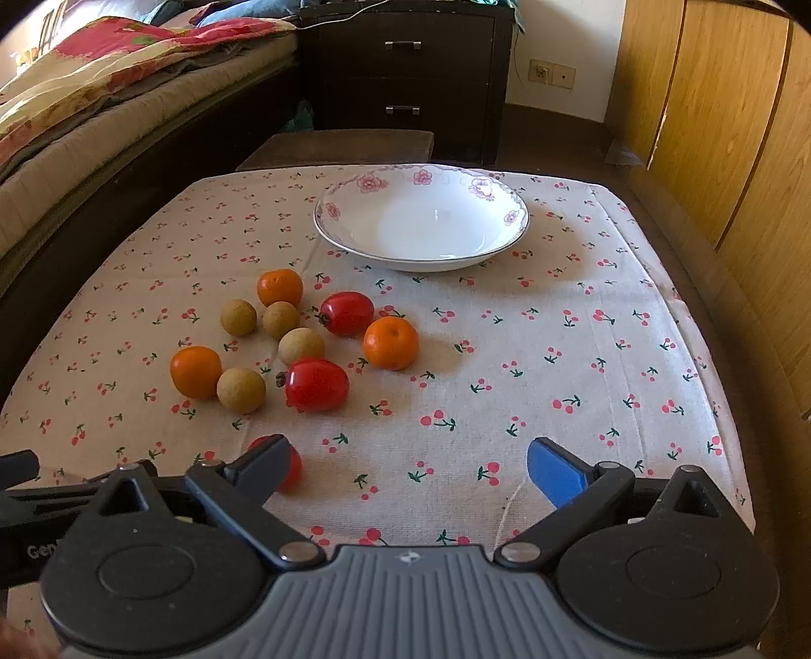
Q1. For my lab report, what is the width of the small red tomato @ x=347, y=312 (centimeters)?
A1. 3.6cm

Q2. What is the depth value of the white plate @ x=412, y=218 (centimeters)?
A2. 34.5cm

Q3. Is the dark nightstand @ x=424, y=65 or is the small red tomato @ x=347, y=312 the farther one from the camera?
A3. the dark nightstand

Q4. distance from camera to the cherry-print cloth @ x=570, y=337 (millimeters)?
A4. 254mm

